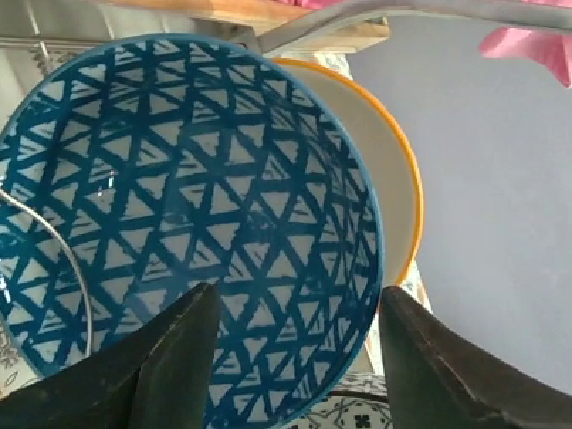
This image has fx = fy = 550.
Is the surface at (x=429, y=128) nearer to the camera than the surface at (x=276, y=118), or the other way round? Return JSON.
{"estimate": "surface at (x=276, y=118)"}
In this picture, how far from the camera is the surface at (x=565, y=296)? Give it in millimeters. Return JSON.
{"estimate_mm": 702}
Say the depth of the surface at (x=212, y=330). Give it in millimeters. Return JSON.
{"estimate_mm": 110}
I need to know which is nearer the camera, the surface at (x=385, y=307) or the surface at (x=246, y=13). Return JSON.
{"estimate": "surface at (x=385, y=307)"}
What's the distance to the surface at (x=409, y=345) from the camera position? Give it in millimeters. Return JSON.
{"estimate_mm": 95}
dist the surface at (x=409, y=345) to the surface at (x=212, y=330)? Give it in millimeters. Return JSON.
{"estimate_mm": 39}
